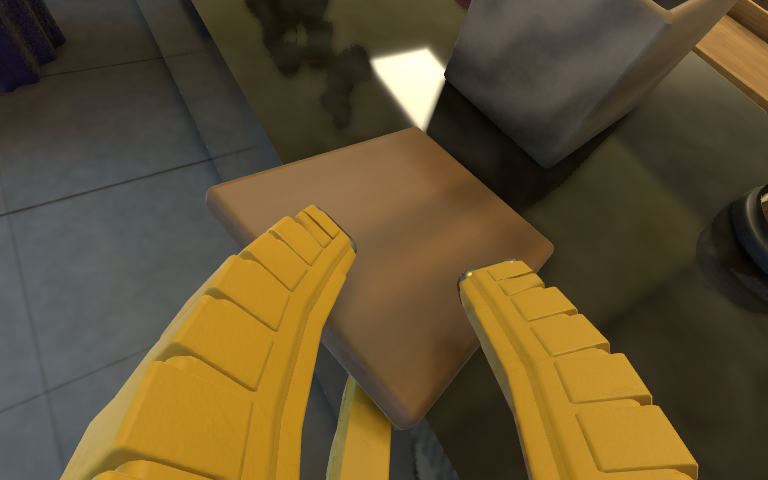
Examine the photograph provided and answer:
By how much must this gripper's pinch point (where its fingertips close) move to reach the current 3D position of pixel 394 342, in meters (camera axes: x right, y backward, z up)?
(0.000, 0.007, -0.010)

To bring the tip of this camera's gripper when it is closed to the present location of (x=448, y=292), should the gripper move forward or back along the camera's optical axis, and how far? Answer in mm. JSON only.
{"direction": "forward", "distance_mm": 18}

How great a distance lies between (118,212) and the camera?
130.3 cm

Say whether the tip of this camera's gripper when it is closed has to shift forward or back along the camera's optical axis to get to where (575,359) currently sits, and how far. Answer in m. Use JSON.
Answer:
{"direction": "back", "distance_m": 0.051}

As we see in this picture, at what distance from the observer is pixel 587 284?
8.44 inches

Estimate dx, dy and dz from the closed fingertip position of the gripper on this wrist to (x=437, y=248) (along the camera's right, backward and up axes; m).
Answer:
(0.019, -0.032, 0.020)

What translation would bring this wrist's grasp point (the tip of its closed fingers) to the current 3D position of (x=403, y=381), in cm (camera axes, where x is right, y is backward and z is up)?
(0.2, 1.4, -1.9)

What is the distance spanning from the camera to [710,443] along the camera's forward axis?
183 mm

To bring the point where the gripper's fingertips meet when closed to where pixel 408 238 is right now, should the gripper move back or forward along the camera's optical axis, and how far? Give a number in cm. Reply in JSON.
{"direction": "forward", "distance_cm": 2.9}

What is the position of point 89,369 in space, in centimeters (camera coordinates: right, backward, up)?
(-79.6, -106.6, -35.0)

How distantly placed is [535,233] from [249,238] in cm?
14.5

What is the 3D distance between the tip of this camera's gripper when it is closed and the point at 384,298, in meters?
0.006

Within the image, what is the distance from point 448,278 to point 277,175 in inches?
3.11

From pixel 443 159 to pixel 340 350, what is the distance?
13.2 centimetres

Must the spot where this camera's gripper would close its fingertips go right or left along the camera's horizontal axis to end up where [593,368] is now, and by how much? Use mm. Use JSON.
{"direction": "right", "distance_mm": 39}

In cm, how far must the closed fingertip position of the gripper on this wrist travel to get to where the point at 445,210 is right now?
7.0

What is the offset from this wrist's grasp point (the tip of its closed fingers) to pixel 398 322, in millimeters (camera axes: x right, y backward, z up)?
(1, 1, -4)

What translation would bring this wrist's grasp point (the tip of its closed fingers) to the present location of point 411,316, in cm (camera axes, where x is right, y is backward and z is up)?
(0.6, -0.3, -0.3)

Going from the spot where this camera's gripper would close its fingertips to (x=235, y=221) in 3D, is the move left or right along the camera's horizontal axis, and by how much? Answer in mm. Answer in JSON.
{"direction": "left", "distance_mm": 54}

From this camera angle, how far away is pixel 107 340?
1.109m
